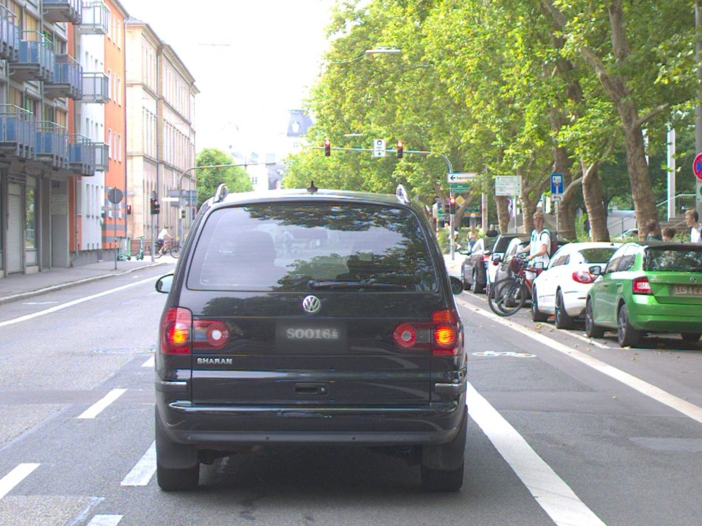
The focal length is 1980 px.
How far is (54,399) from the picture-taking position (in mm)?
17319

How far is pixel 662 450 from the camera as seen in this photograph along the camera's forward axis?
13.9 m

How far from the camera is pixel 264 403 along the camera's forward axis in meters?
10.2

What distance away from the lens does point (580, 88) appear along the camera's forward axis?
209 feet

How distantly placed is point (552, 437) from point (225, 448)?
4.97 metres

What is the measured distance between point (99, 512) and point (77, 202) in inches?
2652

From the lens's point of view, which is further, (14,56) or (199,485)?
(14,56)

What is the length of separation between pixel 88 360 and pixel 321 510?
11879 mm

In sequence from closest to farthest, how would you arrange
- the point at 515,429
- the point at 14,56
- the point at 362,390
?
the point at 362,390, the point at 515,429, the point at 14,56

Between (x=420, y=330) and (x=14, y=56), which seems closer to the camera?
(x=420, y=330)

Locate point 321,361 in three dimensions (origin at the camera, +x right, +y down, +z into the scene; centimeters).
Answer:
(-15, 51, 1019)

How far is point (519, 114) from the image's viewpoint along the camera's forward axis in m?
72.0

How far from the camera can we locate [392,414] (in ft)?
33.6

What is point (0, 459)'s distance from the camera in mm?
12753

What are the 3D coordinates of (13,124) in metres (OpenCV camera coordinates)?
(-9.10, -3.73, 53.54)

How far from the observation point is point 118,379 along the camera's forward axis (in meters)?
19.5

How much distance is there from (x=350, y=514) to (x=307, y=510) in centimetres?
23

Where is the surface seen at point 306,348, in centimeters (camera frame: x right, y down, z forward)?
(-23, 43, 1022)

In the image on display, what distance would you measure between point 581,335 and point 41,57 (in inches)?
1412

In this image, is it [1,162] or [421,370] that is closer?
[421,370]

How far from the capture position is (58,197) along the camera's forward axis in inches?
2731

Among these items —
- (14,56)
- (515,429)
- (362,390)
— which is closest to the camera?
(362,390)

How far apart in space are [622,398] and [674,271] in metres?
8.56
